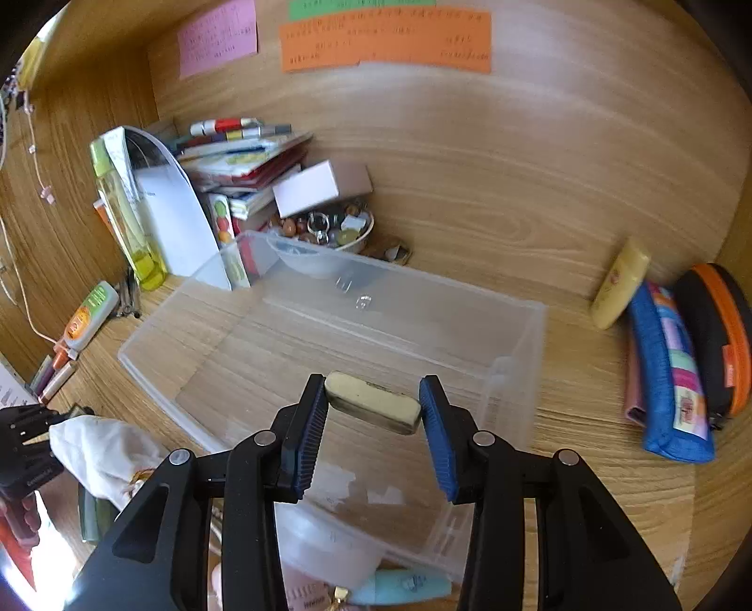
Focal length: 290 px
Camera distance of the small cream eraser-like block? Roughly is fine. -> 4 in.
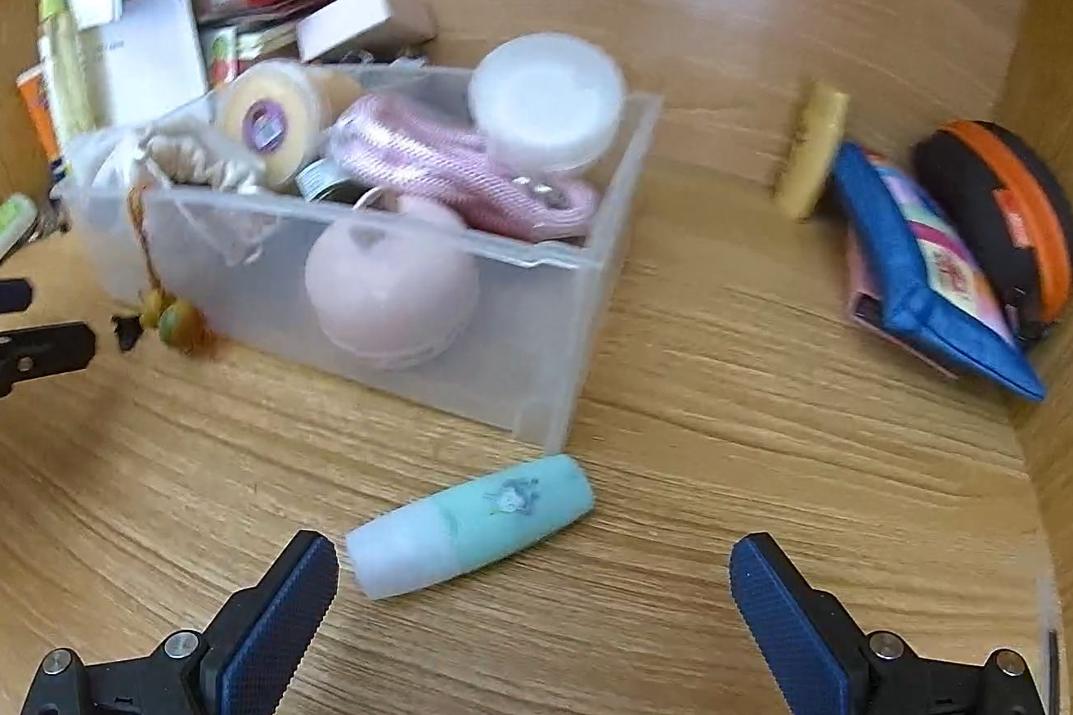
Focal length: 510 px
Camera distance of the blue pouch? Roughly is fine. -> 7 in.
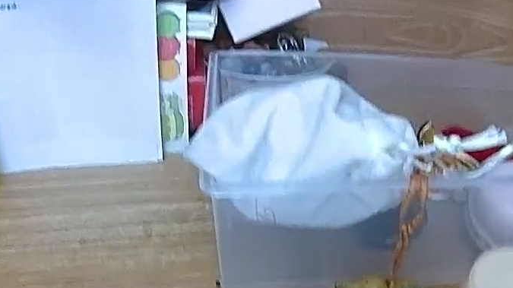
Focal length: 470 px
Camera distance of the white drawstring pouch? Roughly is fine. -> 7 in.
